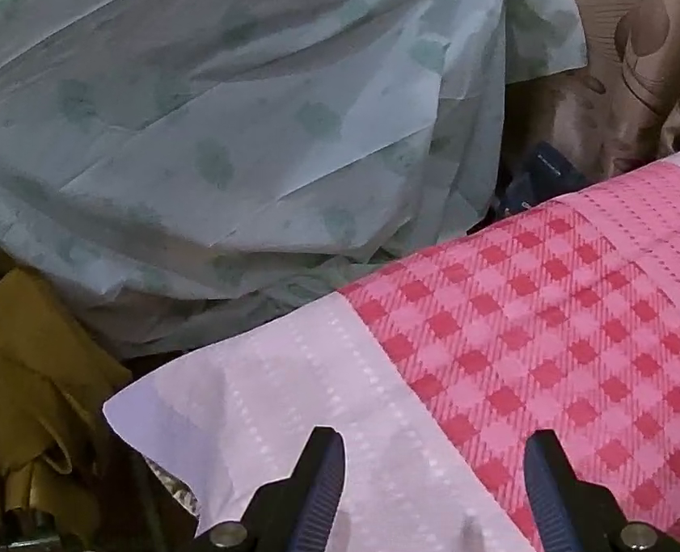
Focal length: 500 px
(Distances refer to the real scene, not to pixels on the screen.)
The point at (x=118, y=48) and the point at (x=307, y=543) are 22.0 in apart.
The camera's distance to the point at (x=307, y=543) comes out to 3.3 in.
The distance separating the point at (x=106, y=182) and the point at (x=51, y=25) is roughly 8.4 in.
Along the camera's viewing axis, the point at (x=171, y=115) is 22.5 in out.
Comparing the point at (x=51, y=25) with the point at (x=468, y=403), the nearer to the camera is the point at (x=468, y=403).
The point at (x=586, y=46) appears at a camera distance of 24.0 in.
